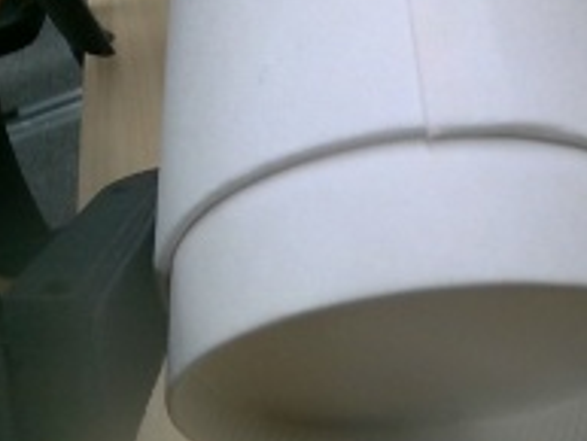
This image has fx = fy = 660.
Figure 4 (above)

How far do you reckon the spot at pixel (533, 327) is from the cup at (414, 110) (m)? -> 0.021 meters
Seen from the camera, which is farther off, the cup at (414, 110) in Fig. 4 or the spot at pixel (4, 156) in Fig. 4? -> The spot at pixel (4, 156) in Fig. 4
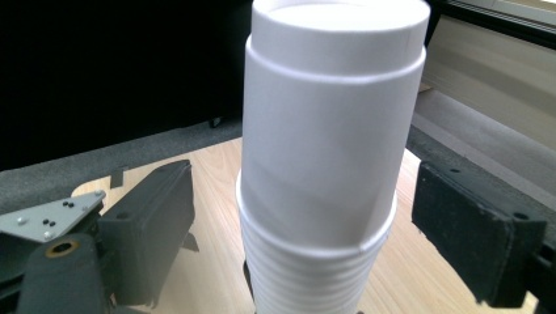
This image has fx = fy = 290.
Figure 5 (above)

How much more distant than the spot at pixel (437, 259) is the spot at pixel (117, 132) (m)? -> 0.769 meters
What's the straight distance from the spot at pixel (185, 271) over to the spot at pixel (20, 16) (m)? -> 0.947 meters
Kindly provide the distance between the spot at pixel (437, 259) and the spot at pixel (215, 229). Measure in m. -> 0.317 meters
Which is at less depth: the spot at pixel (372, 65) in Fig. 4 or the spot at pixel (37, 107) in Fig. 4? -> The spot at pixel (372, 65) in Fig. 4
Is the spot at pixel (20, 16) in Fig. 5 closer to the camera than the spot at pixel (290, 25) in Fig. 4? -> No
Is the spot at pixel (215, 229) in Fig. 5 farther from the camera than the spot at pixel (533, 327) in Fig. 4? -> Yes
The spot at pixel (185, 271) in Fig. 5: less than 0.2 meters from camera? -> No
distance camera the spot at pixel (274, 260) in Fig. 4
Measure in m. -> 0.054 meters
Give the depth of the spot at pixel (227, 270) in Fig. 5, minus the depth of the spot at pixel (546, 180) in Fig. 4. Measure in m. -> 0.330 meters
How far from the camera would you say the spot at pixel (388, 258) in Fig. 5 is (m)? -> 0.391 meters
